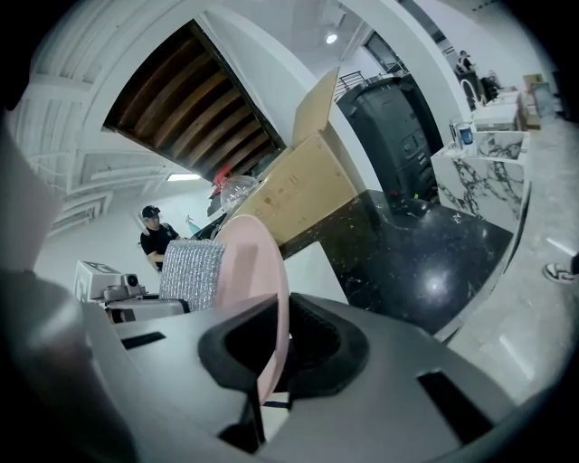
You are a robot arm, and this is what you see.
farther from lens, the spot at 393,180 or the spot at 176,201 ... the spot at 176,201
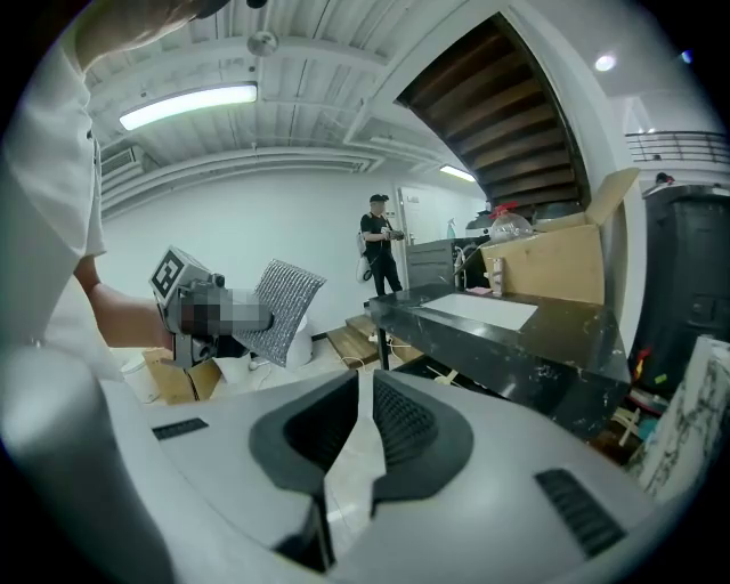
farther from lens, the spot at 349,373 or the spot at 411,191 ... the spot at 411,191
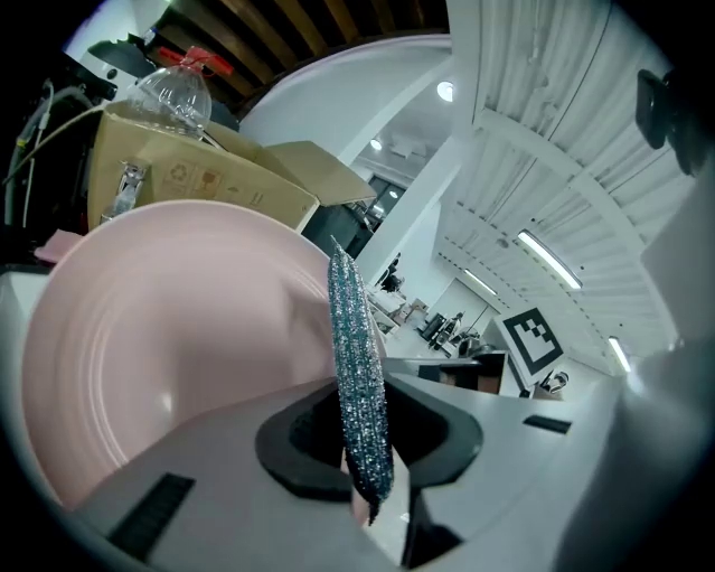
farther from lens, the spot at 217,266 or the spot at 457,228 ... the spot at 457,228
